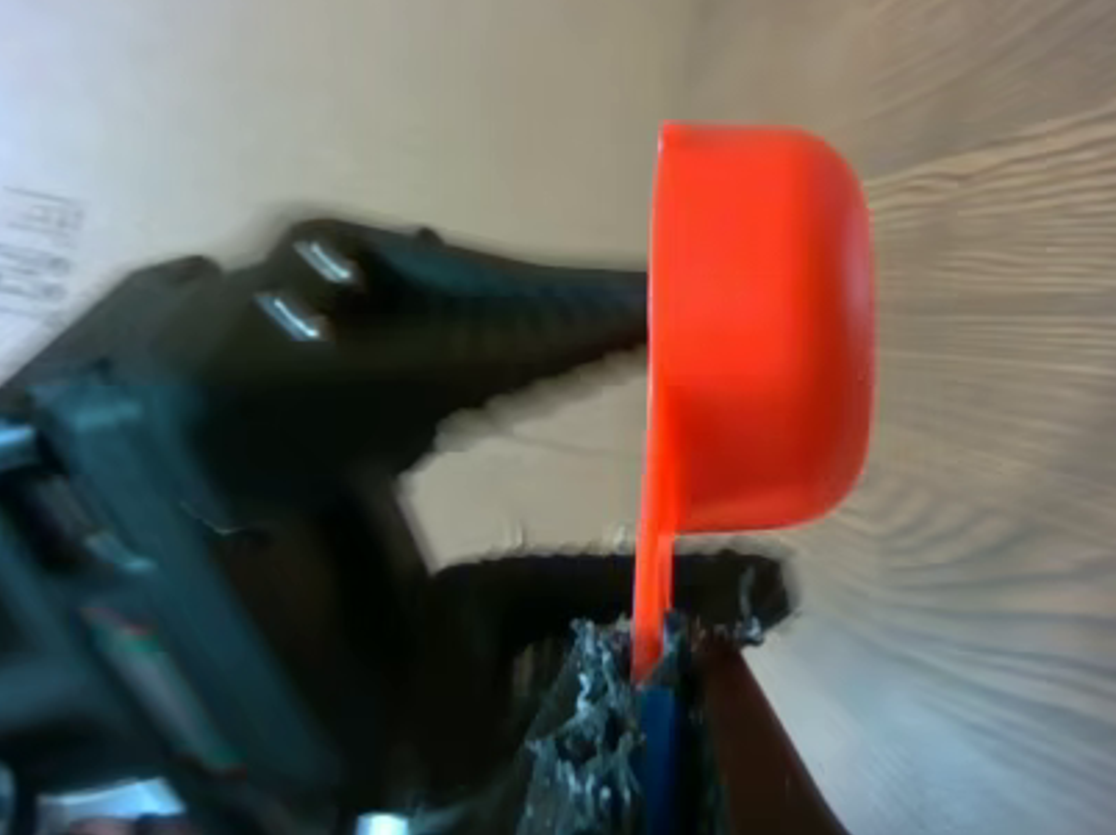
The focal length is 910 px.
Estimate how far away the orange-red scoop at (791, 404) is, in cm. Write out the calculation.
Actual size ≈ 2.5 cm
Edge pixels: (652, 399), (871, 408)
Size in the image = √((871 − 652)² + (408 − 399)²) = 219 px
Distance = focal length × actual size / size in the image = 910 × 2.5 / 219 = 10.4 cm
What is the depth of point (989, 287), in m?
0.395
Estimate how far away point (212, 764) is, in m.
0.129
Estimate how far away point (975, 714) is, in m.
0.360
